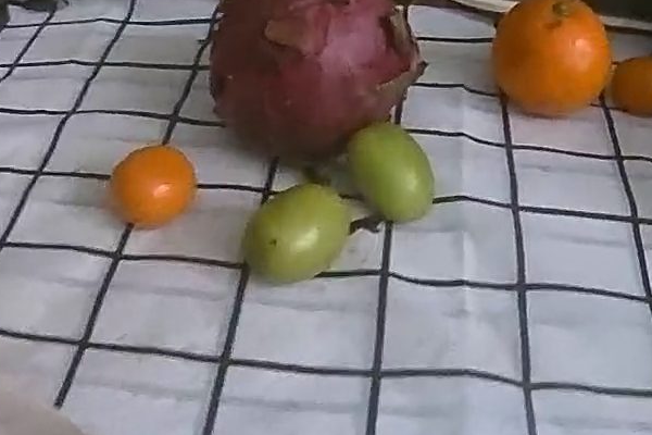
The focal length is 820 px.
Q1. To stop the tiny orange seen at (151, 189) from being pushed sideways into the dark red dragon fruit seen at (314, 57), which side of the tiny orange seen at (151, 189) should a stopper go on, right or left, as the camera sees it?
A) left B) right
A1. B

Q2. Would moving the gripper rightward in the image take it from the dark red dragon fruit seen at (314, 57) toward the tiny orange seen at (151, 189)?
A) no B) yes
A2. A

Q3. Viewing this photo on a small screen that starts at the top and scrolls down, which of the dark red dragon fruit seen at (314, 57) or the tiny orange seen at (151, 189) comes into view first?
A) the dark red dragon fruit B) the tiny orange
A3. A

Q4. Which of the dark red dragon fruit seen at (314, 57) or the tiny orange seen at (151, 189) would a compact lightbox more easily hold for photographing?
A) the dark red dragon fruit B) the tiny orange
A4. B

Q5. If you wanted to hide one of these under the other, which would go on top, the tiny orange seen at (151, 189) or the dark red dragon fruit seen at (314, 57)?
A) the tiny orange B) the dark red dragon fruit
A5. B

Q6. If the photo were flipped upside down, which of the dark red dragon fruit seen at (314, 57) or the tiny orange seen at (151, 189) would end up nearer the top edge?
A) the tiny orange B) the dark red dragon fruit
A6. A

